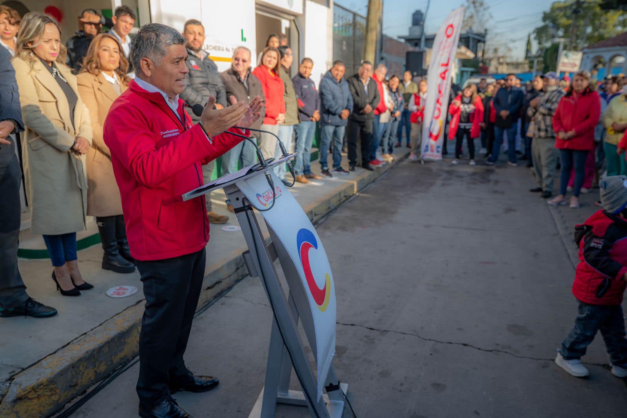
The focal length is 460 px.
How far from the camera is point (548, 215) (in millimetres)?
6594

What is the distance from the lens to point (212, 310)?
12.1 ft

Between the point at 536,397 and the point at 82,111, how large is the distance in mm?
3589

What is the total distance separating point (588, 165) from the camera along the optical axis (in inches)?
311

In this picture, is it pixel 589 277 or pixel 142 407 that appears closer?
pixel 142 407

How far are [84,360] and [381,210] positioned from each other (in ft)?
16.2

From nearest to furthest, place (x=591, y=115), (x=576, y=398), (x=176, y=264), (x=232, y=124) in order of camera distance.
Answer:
(x=232, y=124)
(x=176, y=264)
(x=576, y=398)
(x=591, y=115)

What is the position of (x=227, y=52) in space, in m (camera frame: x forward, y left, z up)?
(7.07, 1.31, 2.38)

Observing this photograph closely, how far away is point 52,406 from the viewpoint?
8.02 ft

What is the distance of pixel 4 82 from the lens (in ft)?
8.87

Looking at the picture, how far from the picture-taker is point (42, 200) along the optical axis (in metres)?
3.21

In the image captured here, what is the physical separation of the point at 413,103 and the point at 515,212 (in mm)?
5415

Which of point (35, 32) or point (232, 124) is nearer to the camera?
point (232, 124)

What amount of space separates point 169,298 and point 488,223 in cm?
505

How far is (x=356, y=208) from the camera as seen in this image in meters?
7.04

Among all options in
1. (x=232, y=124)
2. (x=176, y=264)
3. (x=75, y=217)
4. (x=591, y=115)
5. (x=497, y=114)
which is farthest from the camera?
(x=497, y=114)

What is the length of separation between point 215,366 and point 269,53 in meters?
4.70

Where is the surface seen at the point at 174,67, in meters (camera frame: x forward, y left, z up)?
(1.99, 0.59, 0.61)

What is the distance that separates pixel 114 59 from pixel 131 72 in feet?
4.17

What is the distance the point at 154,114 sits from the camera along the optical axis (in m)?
2.01

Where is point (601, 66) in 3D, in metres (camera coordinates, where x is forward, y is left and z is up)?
(34.59, -21.47, 10.61)

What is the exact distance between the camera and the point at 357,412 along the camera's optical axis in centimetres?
253
